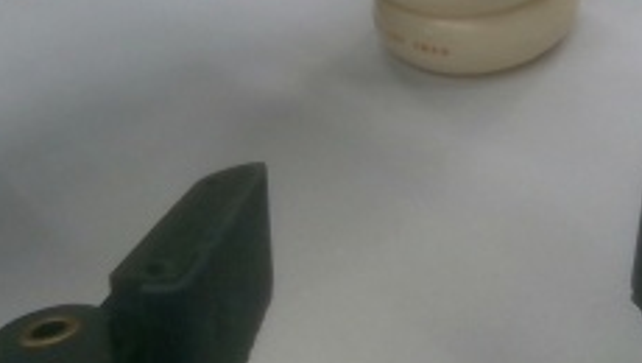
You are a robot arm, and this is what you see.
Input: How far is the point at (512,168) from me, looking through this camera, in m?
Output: The distance from the camera to the point at (512,168) is 0.237 metres.
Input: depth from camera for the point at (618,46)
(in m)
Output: The depth of the point at (618,46) is 0.274 metres.
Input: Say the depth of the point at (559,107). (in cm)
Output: From the viewpoint of this photo, the point at (559,107) is 25.5 centimetres away.
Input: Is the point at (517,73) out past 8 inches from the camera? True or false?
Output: True.
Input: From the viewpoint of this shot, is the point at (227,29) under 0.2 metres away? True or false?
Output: False.
